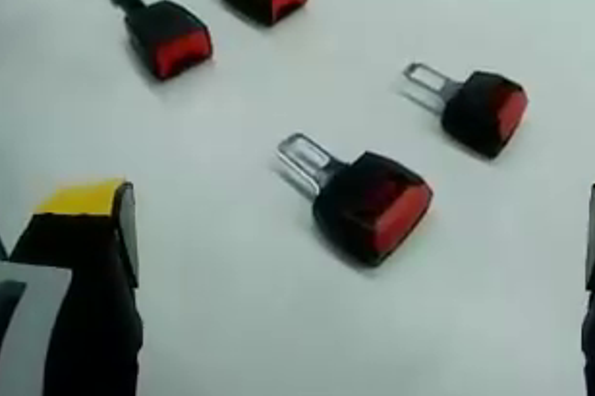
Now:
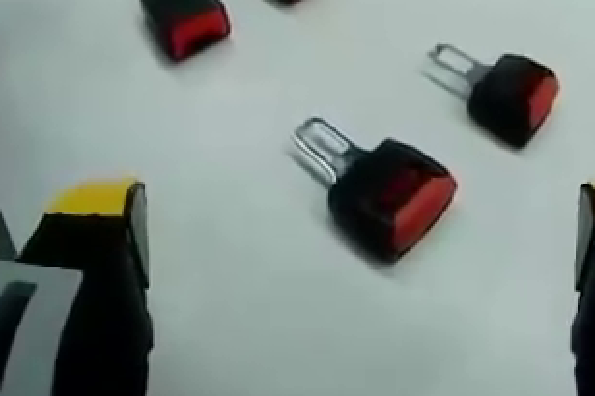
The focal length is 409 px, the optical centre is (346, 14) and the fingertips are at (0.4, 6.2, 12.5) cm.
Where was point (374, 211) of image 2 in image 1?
[356, 218]
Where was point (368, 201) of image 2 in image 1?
[349, 210]
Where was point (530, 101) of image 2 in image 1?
[500, 114]
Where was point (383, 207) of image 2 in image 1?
[364, 215]
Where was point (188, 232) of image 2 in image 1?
[177, 247]
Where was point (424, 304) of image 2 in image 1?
[404, 307]
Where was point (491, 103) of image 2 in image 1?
[463, 117]
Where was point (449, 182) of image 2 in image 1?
[425, 191]
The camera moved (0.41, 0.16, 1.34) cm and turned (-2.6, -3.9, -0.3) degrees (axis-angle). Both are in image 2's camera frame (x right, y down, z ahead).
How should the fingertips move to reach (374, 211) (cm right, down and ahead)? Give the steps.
In image 1: (356, 218)
Lens distortion: too large to triangulate
Depth ~ 16.9 cm
Right of the camera ~ 1.3 cm
Down from the camera ~ 8.9 cm
From the fingertips = (right, down, depth) - fingertips = (1.3, 8.9, 16.9) - (0.4, 6.2, 12.5) = (0.9, 2.7, 4.4) cm
Would the fingertips close on that exact spot? no
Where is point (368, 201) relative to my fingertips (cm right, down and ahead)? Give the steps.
In image 1: (349, 210)
Lens distortion: too large to triangulate
Depth ~ 17.3 cm
Right of the camera ~ 1.0 cm
Down from the camera ~ 8.6 cm
From the fingertips = (right, down, depth) - fingertips = (1.0, 8.6, 17.3) - (0.4, 6.2, 12.5) = (0.6, 2.4, 4.8) cm
Would the fingertips close on that exact spot? no
